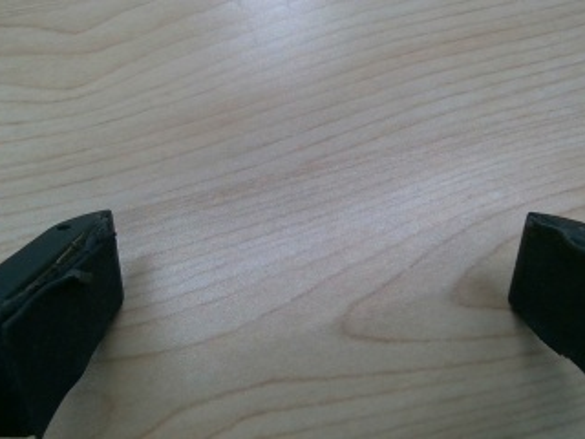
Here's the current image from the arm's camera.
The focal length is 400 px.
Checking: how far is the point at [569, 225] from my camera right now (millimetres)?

about 73 mm

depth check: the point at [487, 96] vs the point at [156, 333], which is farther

the point at [487, 96]

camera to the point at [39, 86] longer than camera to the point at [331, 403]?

yes

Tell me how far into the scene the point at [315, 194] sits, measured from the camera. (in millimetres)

about 108 mm

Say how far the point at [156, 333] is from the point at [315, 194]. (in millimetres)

about 53 mm

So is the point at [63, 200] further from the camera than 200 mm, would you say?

no

